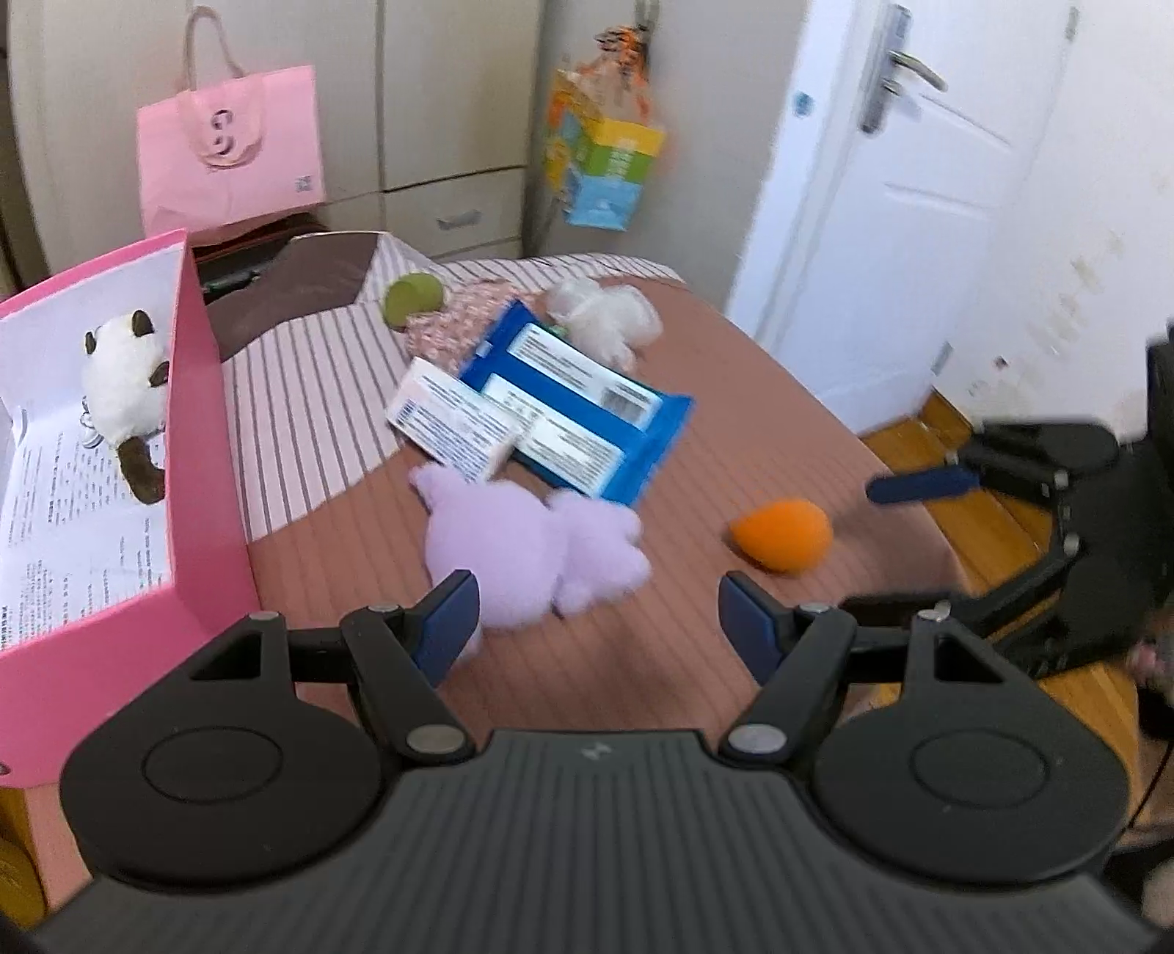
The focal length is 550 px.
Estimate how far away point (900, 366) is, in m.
1.191
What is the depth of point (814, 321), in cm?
89.4
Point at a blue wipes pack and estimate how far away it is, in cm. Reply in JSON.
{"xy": [596, 435], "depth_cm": 29.0}
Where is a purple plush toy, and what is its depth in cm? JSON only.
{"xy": [569, 551], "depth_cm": 23.7}
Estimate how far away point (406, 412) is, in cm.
29.5
